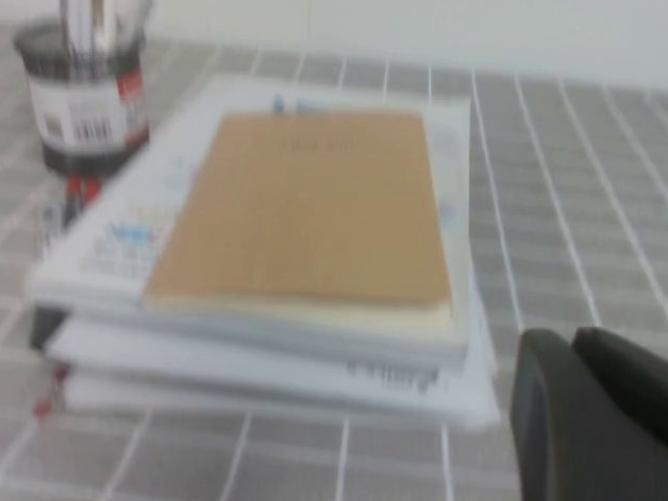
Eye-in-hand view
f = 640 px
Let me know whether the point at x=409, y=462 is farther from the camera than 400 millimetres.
No
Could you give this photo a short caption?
A tan-covered notebook rests on a stack of books on a tiled surface.
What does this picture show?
It's a slightly blurry view of a brown-covered pad on top of a stack of white books or papers on a grey tiled surface, with a dark container with a pale label behind it on the left and a dark object at the lower right edge.
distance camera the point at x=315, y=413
315 millimetres.
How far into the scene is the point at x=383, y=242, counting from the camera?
Roughly 323 millimetres.
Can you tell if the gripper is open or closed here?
I can't tell for sure, because only a dark part at the lower right edge is in view.
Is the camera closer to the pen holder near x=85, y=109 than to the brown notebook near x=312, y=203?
No
